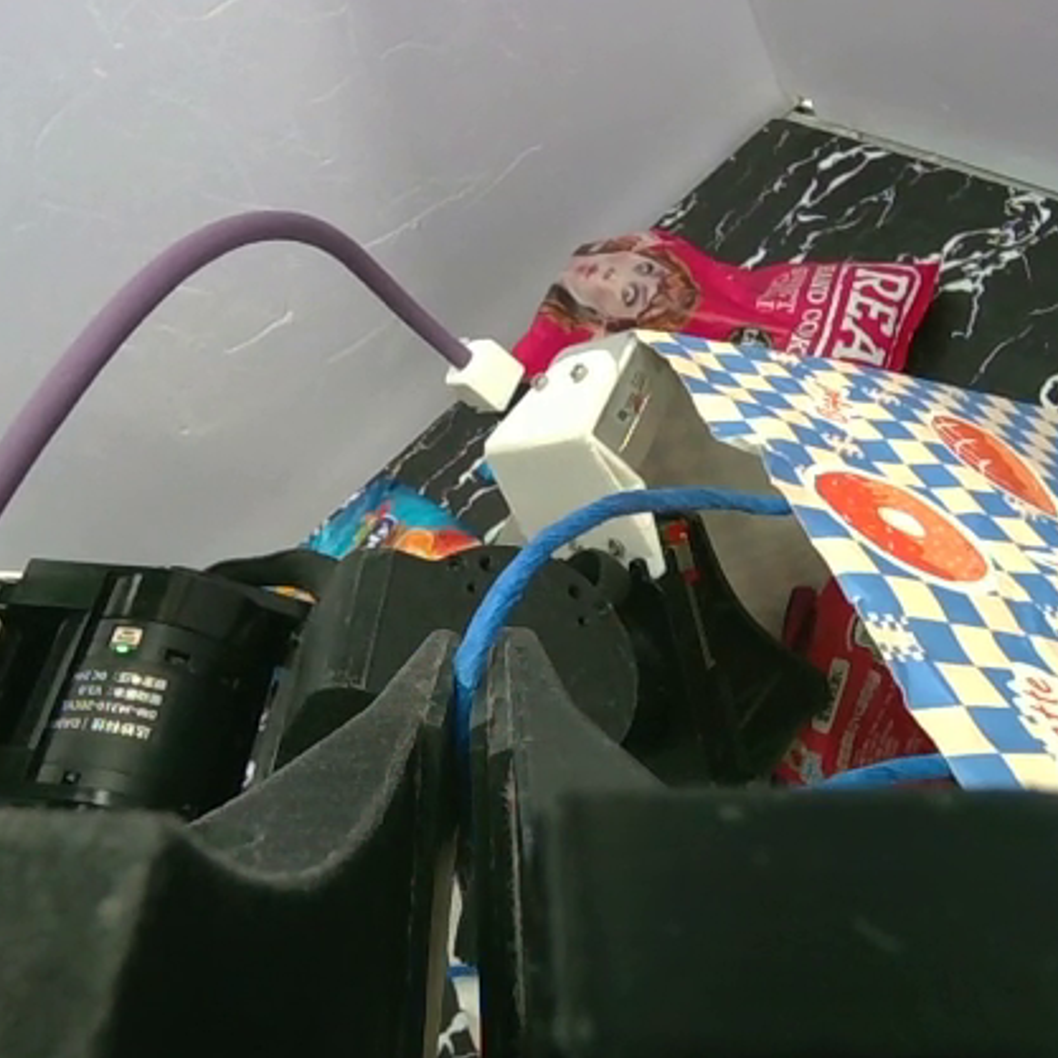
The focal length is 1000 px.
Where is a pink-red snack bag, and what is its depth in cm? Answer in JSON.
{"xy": [643, 282], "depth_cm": 62.9}
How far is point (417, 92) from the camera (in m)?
0.714
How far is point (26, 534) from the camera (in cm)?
74.3
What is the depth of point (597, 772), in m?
0.091
